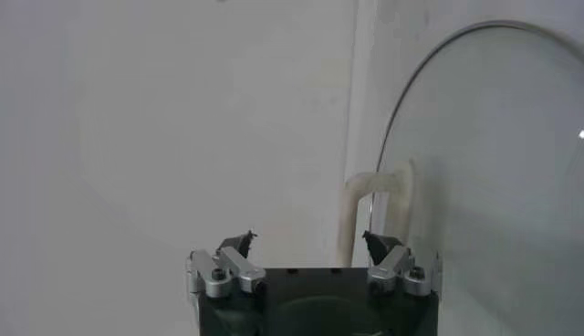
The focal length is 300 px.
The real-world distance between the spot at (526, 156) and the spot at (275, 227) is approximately 0.47 m.
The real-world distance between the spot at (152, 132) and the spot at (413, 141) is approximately 0.44 m.
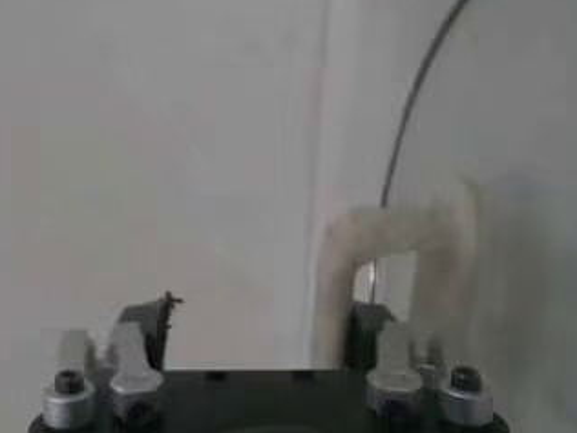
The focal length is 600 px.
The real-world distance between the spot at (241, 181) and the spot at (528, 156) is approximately 0.35 m.
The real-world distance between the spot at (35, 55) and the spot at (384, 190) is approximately 0.31 m.
